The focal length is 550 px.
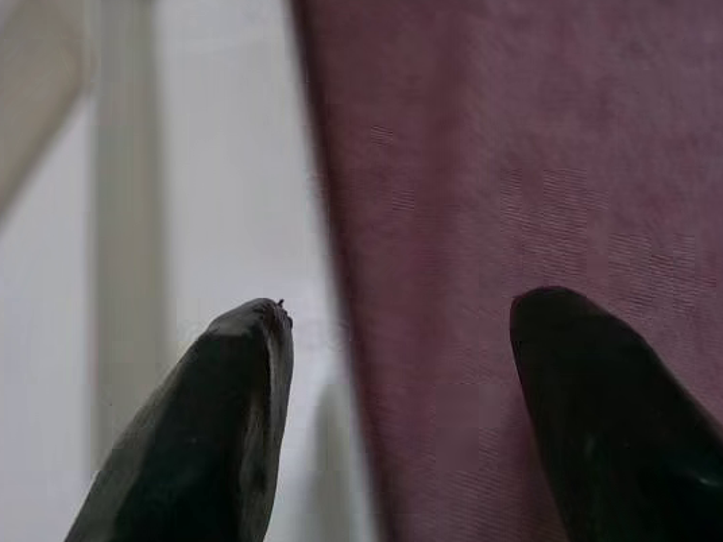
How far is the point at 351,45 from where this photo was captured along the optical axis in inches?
7.39

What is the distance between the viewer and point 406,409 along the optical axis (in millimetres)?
136

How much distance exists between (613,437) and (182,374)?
0.177 ft

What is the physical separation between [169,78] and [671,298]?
17.9cm

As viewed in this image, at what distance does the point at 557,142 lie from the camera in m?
0.160

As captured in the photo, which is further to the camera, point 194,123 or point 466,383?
point 194,123

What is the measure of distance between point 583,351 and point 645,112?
0.113 metres

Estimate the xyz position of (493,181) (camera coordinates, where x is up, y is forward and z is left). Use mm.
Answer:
(26, 160, -38)

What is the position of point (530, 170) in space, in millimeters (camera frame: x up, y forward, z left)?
(29, 157, -49)

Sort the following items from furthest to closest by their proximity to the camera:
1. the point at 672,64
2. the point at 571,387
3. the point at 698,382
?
1. the point at 672,64
2. the point at 698,382
3. the point at 571,387

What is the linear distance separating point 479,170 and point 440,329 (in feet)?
0.163

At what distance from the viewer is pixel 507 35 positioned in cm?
17.5

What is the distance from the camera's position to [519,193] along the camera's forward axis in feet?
0.509

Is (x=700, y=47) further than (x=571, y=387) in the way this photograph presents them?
Yes

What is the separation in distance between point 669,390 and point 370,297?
0.305 feet

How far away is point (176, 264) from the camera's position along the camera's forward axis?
0.168m

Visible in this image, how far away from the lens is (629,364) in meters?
0.071

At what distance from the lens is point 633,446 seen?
0.204 ft

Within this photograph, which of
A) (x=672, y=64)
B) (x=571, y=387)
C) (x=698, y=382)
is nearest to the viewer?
(x=571, y=387)

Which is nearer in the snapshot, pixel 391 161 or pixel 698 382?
pixel 698 382

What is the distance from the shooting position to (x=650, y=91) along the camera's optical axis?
0.162 meters

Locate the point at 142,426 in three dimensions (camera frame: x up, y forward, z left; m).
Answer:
(-0.019, 0.064, 0.026)

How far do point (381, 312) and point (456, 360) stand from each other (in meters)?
0.024
